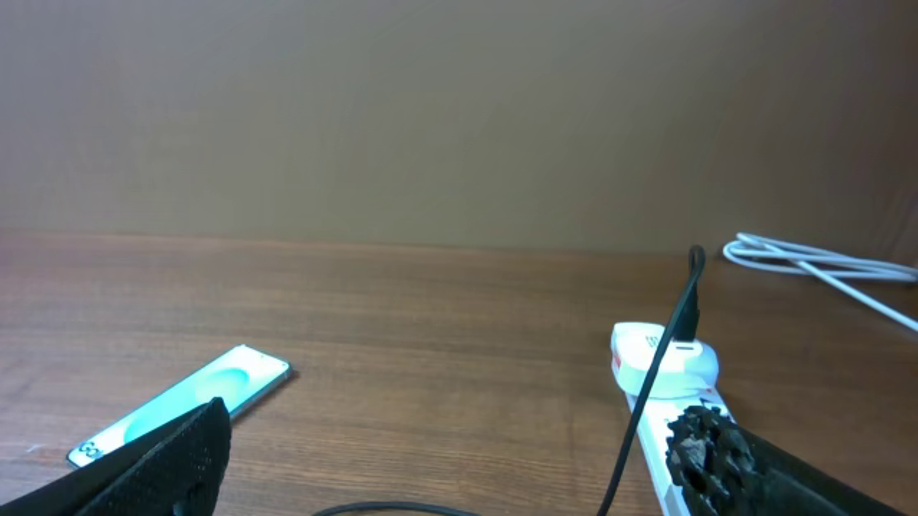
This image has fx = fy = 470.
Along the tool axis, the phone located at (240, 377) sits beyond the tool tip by 22.4 centimeters.
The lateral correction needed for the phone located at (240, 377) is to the left.
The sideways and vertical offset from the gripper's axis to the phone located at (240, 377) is 17.3 centimeters left and 17.1 centimeters down.
